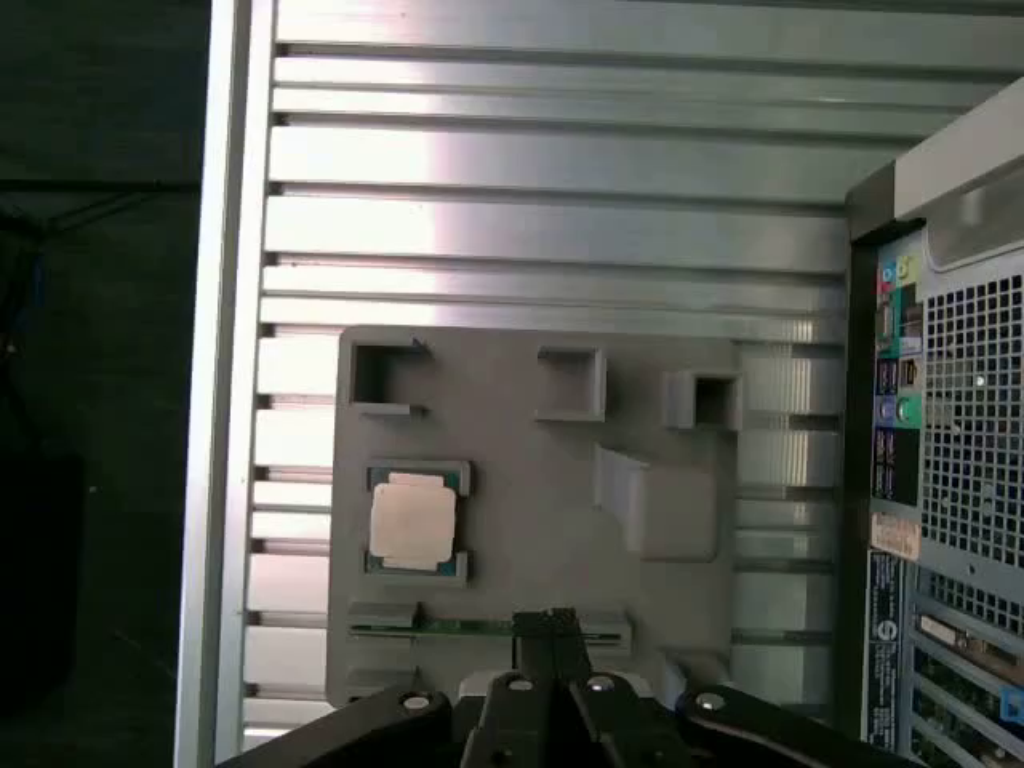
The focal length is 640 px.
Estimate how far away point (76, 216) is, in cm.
111.6
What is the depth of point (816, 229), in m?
0.352
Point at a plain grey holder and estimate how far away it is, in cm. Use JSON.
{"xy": [663, 504], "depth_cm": 20.3}
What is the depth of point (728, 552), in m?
0.343
